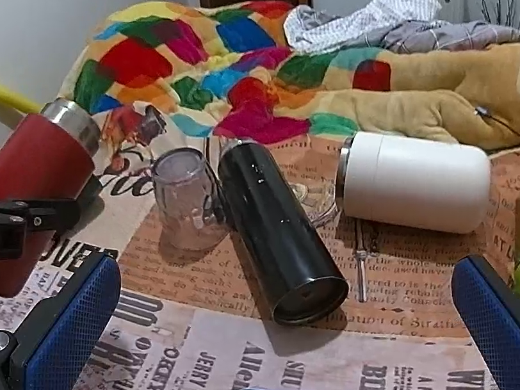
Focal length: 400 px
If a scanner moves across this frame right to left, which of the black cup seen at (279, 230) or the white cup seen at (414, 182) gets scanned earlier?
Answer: the white cup
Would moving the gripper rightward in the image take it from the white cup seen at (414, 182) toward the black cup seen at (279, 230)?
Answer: no
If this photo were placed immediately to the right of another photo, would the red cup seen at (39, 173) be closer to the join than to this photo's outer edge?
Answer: yes
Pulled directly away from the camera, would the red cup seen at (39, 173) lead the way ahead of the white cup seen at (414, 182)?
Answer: no
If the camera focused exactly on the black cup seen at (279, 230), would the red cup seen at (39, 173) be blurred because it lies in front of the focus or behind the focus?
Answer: in front of the focus
